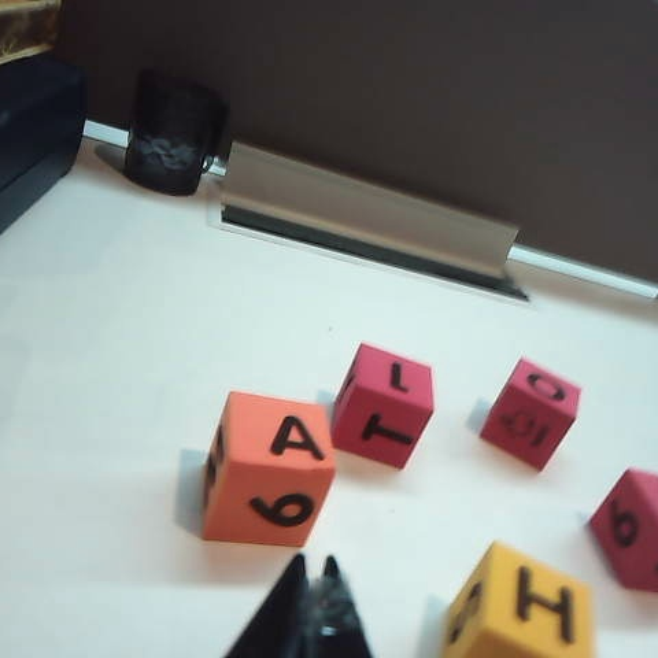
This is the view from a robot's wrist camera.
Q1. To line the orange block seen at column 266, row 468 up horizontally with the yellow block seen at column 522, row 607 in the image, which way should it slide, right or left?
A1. right

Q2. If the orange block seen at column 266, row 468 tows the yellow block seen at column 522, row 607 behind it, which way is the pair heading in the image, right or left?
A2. left

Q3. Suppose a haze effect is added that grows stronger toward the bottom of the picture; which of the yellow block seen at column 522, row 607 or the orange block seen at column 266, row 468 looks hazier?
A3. the yellow block

